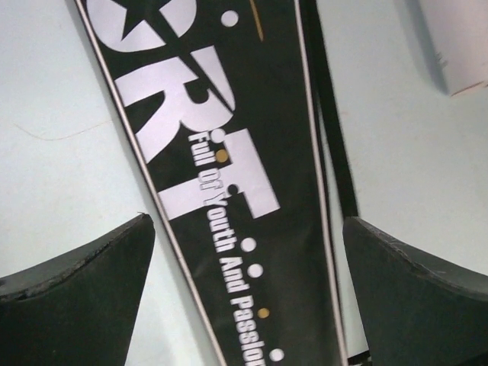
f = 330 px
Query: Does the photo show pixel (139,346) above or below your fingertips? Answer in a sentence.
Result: Pixel (139,346) appears below the fingertips in the photo.
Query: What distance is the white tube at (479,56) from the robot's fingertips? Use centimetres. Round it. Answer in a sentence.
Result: Right now, the white tube at (479,56) is 30 cm from the gripper tips.
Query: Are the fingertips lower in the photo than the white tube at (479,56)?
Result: Yes.
